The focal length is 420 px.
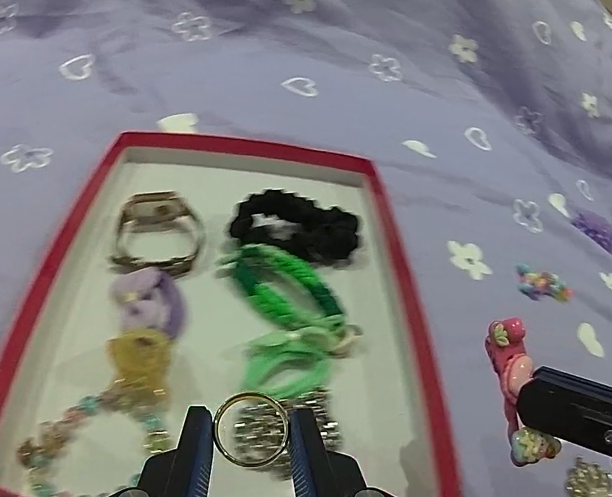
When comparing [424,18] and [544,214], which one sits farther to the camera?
[424,18]

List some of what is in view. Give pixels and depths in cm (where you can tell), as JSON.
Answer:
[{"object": "bead bracelet", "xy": [57, 444]}, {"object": "red tray", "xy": [50, 281], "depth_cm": 20.3}, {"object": "watch", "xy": [155, 233], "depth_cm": 27.1}, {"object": "yellow clip", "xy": [136, 370], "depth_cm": 17.1}, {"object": "gold ring", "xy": [250, 429]}, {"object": "black scrunchie", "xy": [296, 226], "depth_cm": 28.7}]

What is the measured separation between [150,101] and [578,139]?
628 mm

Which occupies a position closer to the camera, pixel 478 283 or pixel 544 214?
pixel 478 283

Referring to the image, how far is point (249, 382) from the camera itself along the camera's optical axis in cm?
19.8

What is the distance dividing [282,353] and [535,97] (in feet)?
1.898

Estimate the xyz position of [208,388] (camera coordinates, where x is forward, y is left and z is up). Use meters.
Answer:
(0.198, 0.048, -0.069)

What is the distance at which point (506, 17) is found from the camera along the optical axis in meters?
0.508

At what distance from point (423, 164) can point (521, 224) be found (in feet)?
0.406

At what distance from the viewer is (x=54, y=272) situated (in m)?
0.209

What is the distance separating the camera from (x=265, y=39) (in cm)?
46.5

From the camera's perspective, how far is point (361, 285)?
27.7 cm

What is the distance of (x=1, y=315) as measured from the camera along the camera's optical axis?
18.6cm

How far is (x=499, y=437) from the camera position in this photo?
0.700 feet

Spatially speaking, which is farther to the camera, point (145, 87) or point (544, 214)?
point (544, 214)

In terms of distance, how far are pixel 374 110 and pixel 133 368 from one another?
1.267 ft

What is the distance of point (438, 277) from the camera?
30.8 centimetres

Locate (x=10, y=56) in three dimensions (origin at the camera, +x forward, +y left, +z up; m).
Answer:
(0.352, 0.314, 0.233)
